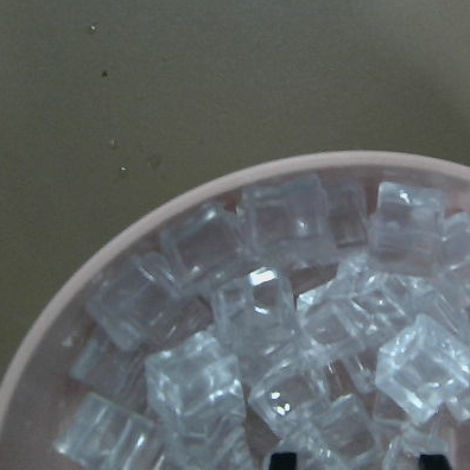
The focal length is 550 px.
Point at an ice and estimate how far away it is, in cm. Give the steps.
Location: (424, 363)
Endpoints: (393, 398), (455, 337)
Size in pixels = sqrt((455 - 393)^2 + (398 - 337)^2) = 87 px
Physical size ≈ 2.9 cm
Distance = focal length * physical size / size in pixels = 550 * 2.9 / 87 = 18.3 cm
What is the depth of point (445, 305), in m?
0.18
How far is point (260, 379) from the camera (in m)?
0.20
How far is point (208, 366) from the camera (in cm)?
18.4
